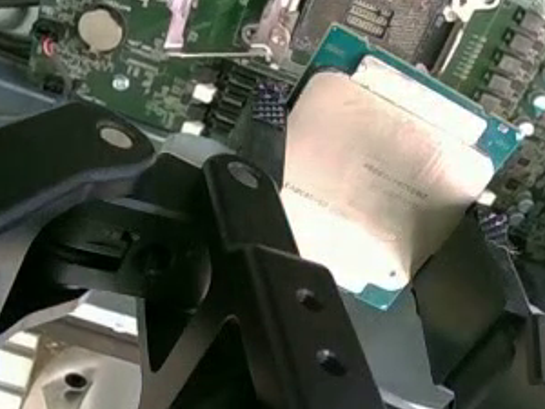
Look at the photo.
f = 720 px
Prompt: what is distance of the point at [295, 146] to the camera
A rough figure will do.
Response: 14 cm

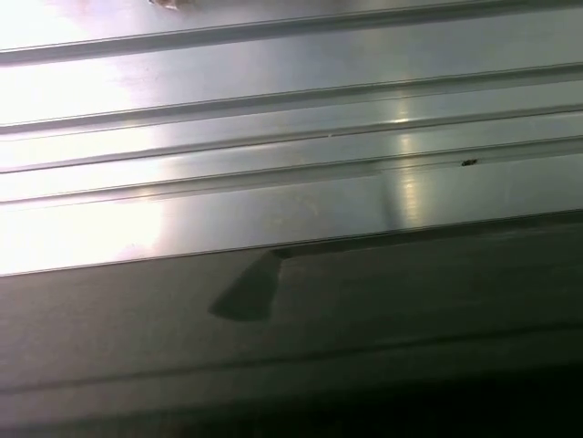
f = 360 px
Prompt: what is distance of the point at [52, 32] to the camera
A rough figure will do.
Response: 19 cm

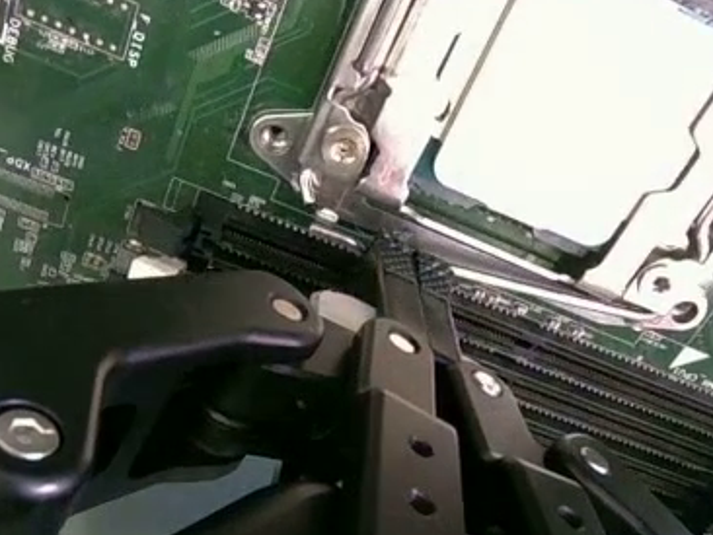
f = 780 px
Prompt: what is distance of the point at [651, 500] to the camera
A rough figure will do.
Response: 11 cm

